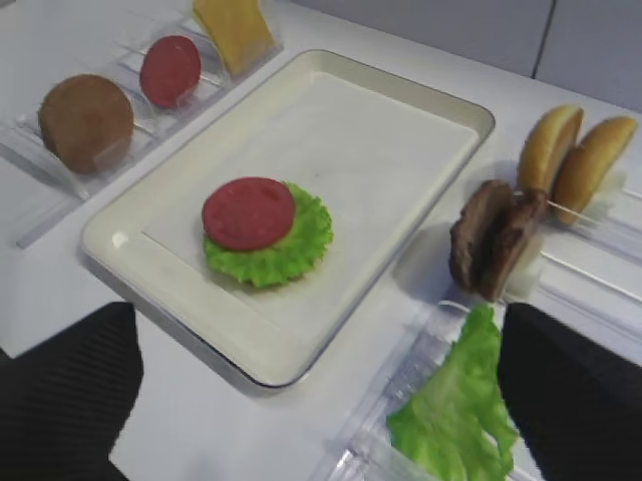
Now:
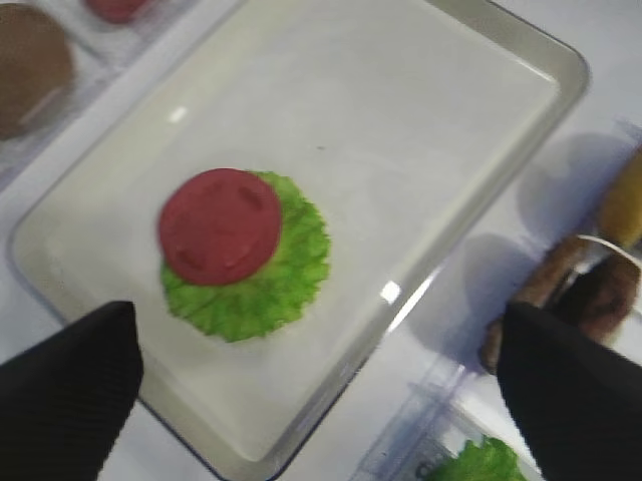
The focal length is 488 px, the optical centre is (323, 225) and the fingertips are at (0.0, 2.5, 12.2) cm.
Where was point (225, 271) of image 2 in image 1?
[255, 238]
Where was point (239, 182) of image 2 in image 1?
[262, 184]
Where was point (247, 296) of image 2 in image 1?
[271, 258]
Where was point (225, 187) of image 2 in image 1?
[252, 187]
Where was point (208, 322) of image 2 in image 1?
[241, 275]
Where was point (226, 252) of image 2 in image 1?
[255, 226]
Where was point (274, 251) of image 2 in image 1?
[291, 227]
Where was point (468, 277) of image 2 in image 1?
[439, 249]
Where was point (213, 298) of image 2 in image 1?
[244, 260]
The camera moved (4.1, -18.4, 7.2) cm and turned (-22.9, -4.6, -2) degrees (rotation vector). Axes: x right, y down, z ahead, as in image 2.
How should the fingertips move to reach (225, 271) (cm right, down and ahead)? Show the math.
Match in image 1: (255, 238)
Lens distortion: small
Without the rotation = (255, 238) rotated by (22.9, 4.6, 2) degrees = (295, 33)
Shift in y = 33 - 271 = -238 px
Pixels from centre = 33 - 225 = -192 px
Depth = (focal length · move down - pixels from centre · move ahead) / shift = (488 · (-18.4) - (-192) · 7.2) / (-238) = (-8979.2 - (-1382.4)) / (-238) = -7596.8 / (-238) = 31.9 cm
Right of the camera = (x - centre x) · depth / focal length = (225 - 323) · 31.9 / 488 = -6.4 cm
Down from the camera = (y - centre y) · depth / focal length = (271 - 225) · 31.9 / 488 = 3.0 cm
From the fingertips = (right, down, depth) - fingertips = (-6.4, 3.0, 31.9) - (0.0, 2.5, 12.2) = (-6.4, 0.5, 19.7) cm
Would closing now pinch that exact spot? no
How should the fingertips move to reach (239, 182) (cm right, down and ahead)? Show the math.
Match in image 1: (262, 184)
Lens distortion: small
Without the rotation = (262, 184) rotated by (22.9, 4.6, 2) degrees = (302, -32)
Shift in y = -32 - 182 = -214 px
Pixels from centre = -32 - 225 = -257 px
Depth = (focal length · move down - pixels from centre · move ahead) / shift = (488 · (-18.4) - (-257) · 7.2) / (-214) = (-8979.2 - (-1850.4)) / (-214) = -7128.8 / (-214) = 33.3 cm
Right of the camera = (x - centre x) · depth / focal length = (239 - 323) · 33.3 / 488 = -5.7 cm
Down from the camera = (y - centre y) · depth / focal length = (182 - 225) · 33.3 / 488 = -2.9 cm
From the fingertips = (right, down, depth) - fingertips = (-5.7, -2.9, 33.3) - (0.0, 2.5, 12.2) = (-5.7, -5.4, 21.1) cm
Would closing now pinch that exact spot? no
